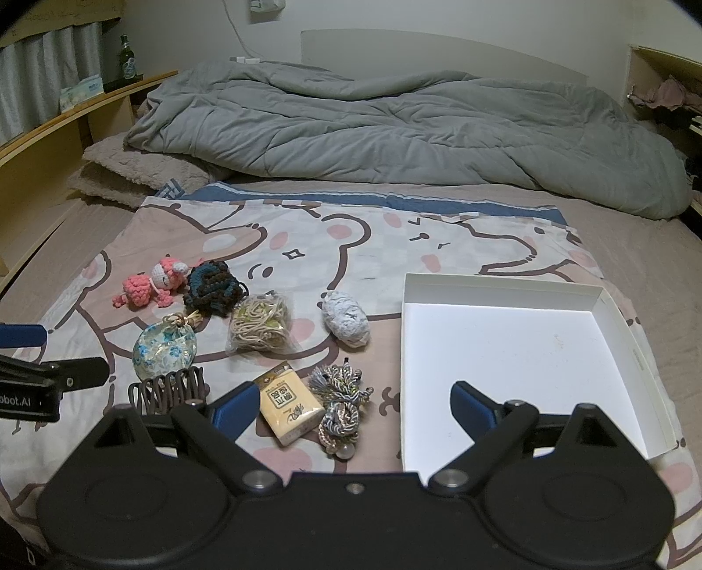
The vector from the yellow tissue pack located at (290, 403) to point (109, 229) has a length of 68.4 centimetres.
The camera sees the yellow tissue pack located at (290, 403) at a depth of 29.9 centimetres.
The range from the camera to point (109, 229) is 61.1 centimetres.
From the lens, the white box located at (629, 340) is about 32.0 centimetres away.
The depth of point (178, 381) is 29.6 centimetres.
Between point (369, 265) and point (115, 120), the one closer to the camera is point (369, 265).
